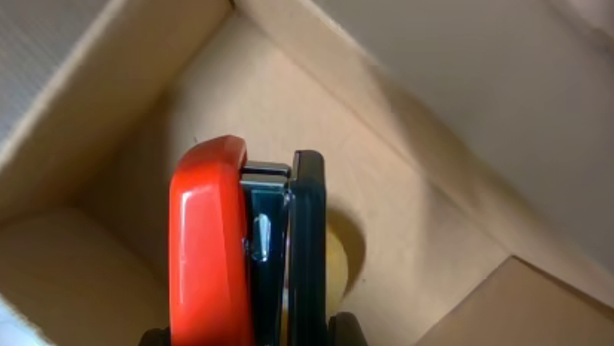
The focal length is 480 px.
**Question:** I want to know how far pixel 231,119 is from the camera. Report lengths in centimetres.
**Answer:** Approximately 24.0 centimetres.

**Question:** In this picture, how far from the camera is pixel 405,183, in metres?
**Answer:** Somewhere near 0.245 metres.

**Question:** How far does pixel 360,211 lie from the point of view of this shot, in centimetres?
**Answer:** About 24.6 centimetres.

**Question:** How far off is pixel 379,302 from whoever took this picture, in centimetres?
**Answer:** 25.1 centimetres, roughly.

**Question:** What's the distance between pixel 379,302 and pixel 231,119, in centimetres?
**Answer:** Around 12.0 centimetres.

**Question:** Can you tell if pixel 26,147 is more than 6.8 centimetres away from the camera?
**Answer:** yep

